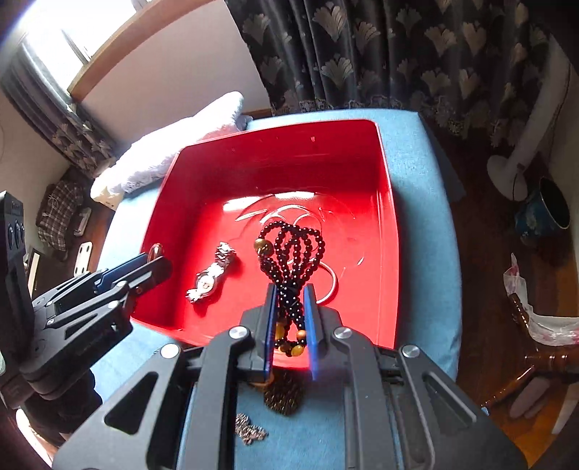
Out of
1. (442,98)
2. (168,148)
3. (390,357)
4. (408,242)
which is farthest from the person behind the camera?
(442,98)

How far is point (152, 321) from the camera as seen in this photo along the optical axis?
0.207m

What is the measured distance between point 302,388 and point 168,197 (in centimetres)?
26.3

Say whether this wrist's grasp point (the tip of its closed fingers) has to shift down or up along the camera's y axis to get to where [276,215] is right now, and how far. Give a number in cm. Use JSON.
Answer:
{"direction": "up", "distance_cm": 6.2}

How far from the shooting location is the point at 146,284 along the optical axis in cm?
12.9

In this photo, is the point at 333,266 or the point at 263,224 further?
the point at 263,224

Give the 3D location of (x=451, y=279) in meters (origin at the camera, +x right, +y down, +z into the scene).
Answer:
(0.159, 0.042, 0.175)

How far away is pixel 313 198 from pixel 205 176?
6.51 inches

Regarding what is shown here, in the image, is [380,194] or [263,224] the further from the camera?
[263,224]

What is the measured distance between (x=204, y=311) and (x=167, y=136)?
0.340m

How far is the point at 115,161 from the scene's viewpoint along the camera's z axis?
1.133 metres

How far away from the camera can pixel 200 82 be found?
828 millimetres

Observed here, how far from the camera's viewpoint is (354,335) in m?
0.075

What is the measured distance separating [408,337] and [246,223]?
0.216m

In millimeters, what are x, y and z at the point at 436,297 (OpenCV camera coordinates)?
(140, 57, 174)

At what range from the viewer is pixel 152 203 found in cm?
33.5

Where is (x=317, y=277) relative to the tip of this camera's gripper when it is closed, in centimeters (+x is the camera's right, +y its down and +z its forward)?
(2.6, 0.3, 8.8)

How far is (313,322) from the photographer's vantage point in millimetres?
85

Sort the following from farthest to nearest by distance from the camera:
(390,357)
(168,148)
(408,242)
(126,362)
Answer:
(168,148)
(126,362)
(408,242)
(390,357)

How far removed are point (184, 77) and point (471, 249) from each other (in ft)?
4.822

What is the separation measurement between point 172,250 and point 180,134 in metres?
0.222

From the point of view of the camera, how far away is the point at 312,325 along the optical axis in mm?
84

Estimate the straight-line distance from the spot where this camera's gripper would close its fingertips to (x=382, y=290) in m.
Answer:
0.106

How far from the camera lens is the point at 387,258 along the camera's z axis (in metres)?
0.185

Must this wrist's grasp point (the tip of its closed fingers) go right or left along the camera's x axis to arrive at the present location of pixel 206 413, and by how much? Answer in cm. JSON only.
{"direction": "left", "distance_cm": 2.2}

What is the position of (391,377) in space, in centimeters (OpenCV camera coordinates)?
(3.5, 4.8, 5.9)

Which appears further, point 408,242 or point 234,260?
point 234,260
